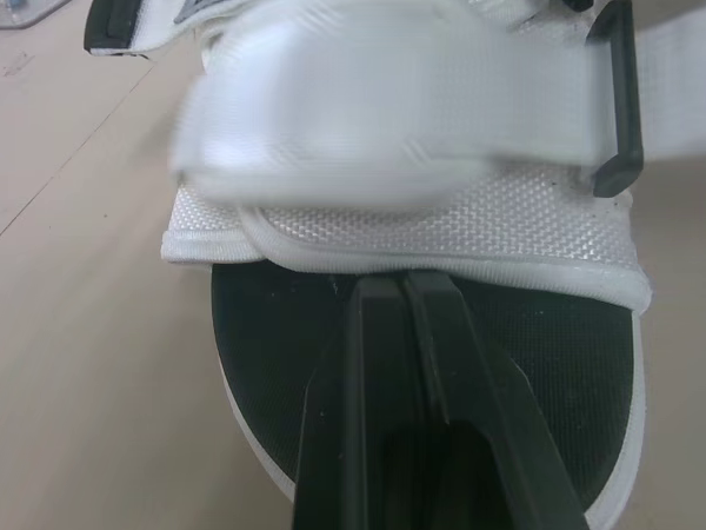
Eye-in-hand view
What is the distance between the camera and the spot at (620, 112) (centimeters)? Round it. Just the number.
9

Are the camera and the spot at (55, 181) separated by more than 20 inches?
no

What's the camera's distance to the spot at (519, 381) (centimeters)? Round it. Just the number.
6

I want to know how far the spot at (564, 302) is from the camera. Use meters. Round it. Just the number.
0.09

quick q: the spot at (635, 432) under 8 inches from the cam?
yes

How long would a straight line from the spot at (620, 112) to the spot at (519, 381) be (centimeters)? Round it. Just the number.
6

